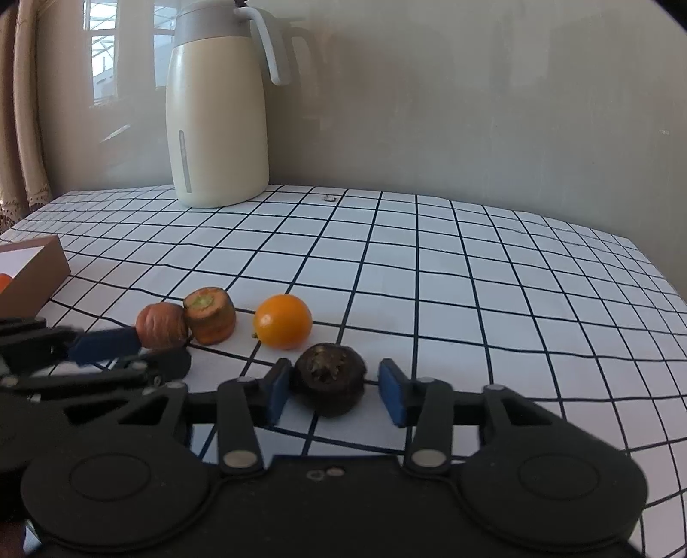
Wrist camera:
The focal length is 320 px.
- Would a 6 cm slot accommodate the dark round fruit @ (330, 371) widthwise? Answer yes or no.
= yes
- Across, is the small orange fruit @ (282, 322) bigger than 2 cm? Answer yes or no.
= yes
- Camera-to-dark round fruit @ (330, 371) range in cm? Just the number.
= 15
